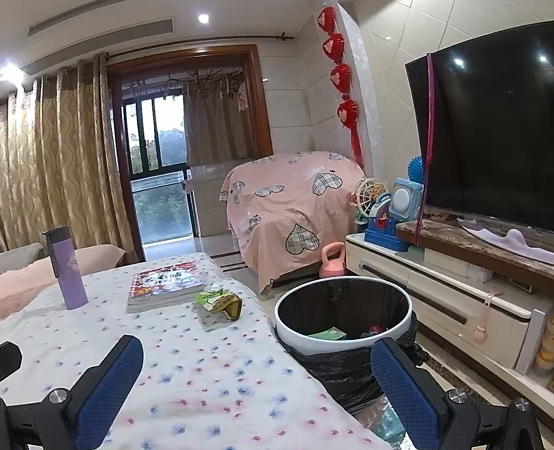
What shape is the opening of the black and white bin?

Round

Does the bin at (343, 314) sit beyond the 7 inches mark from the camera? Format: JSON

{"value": true}

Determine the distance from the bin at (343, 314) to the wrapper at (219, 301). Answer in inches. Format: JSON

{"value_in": 8.6}

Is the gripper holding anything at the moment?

No, the gripper's jaws are open and holding nothing.

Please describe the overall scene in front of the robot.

This is a living room with a table covered by a white cloth with small coloured prints, and a large TV on a low cabinet to the right. A purple bottle, a book or flat box and a crumpled packet are on the table, with a lined bin beside it. Further back are a pink-covered piece of furniture, a curtained doorway or window and red hanging decorations.

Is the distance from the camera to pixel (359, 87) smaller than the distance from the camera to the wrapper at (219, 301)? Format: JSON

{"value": false}

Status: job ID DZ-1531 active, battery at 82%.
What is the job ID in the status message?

The job ID is DZ-1531.

